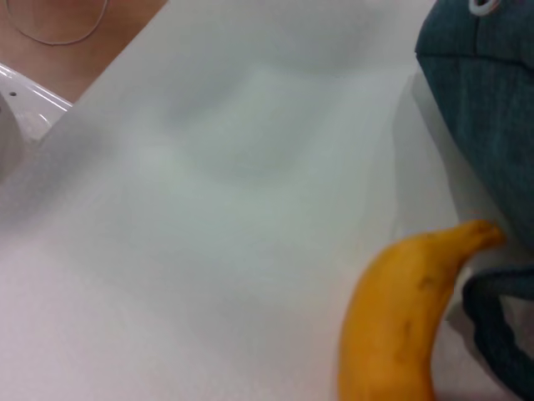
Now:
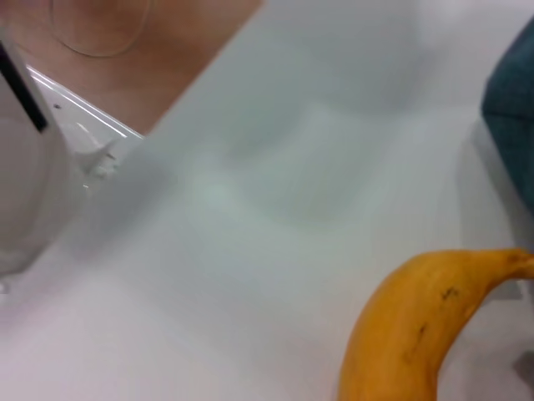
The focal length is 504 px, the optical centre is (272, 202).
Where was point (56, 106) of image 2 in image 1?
[12, 94]
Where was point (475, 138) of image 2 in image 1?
[413, 90]
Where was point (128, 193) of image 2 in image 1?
[50, 153]
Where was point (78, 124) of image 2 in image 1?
[35, 110]
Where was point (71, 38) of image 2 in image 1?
[30, 26]
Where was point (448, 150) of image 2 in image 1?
[386, 103]
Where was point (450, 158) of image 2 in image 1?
[388, 111]
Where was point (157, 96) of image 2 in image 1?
hidden
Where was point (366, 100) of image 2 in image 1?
[302, 55]
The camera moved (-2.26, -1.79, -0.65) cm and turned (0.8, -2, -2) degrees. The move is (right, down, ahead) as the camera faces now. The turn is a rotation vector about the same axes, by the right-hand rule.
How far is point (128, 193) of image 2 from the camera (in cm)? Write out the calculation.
Match in image 1: (50, 153)
Lens distortion: small
Without the rotation = (50, 153) rotated by (-0.8, 2, 2) degrees = (73, 153)
Parallax in x = 73 - 128 = -55 px
Pixels from centre = 73 - 272 = -199 px
Depth = (focal length * move right - pixels from centre * move ahead) / parallax = (504 * (-2.26) - (-199) * (-0.65)) / (-55) = (-1139.04 - 129.35) / (-55) = -1268.39 / (-55) = 23.1 cm
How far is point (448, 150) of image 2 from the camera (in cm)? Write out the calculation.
Match in image 1: (386, 103)
Lens distortion: small
Without the rotation = (386, 103) rotated by (-0.8, 2, 2) degrees = (408, 114)
Parallax in x = 408 - 448 = -40 px
Pixels from centre = 408 - 272 = 136 px
Depth = (focal length * move right - pixels from centre * move ahead) / parallax = (504 * (-2.26) - 136 * (-0.65)) / (-40) = (-1139.04 - (-88.4)) / (-40) = -1050.64 / (-40) = 26.3 cm
